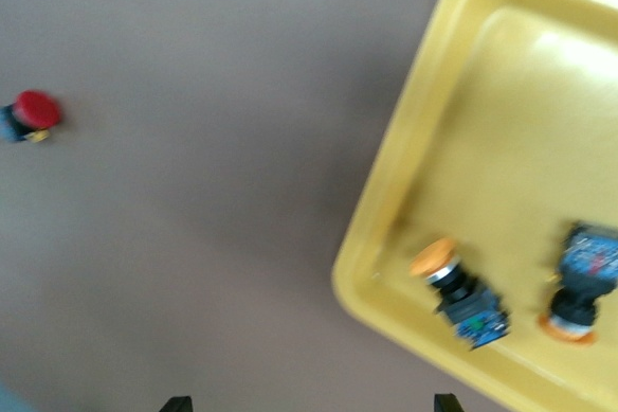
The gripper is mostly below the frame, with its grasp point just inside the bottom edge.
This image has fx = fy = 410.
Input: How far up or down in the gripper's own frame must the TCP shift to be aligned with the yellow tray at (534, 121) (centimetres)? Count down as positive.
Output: -13.1
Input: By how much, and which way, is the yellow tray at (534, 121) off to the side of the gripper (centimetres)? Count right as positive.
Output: 13.5
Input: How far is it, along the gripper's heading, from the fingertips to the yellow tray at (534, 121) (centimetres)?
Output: 10.9
